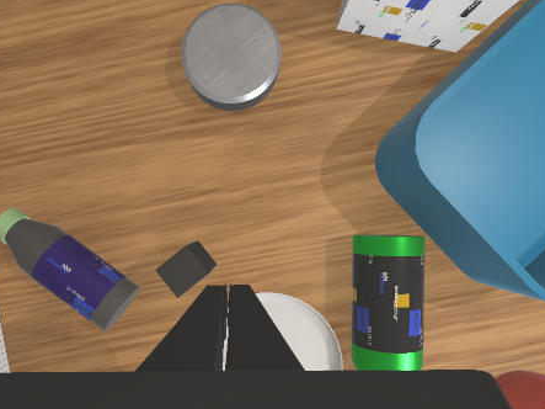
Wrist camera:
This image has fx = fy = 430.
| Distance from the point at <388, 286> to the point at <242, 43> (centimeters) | 23.1 |
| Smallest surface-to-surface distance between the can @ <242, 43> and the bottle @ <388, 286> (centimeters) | 14.4 |
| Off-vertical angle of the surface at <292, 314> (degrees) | 89 |
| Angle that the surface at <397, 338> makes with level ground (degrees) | 0 |
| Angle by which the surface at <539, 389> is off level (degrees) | 88 |
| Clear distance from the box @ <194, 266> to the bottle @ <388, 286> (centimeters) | 11.9 |
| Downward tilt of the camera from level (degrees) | 87 |
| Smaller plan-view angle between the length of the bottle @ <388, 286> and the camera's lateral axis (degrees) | 89 |
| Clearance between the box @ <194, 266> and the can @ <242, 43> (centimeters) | 12.1 |
